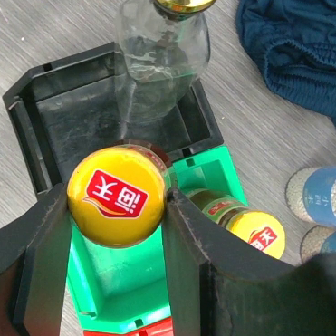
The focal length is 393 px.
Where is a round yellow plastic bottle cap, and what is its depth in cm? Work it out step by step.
Location: (103, 217)
Opposite edges: (117, 146), (117, 247)
Size in pixels = 247 - 146 = 101 px
True size ≈ 3.3 cm
Distance = focal length * true size / size in pixels = 393 * 3.3 / 101 = 12.8 cm
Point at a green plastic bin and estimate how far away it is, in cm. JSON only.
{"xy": [124, 286], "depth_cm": 40.1}
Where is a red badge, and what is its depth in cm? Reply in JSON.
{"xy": [118, 193], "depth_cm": 12.6}
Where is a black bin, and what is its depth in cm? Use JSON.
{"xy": [42, 118], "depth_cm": 41.8}
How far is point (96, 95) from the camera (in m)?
0.42
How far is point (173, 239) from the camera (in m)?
0.11
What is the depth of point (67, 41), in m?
0.43
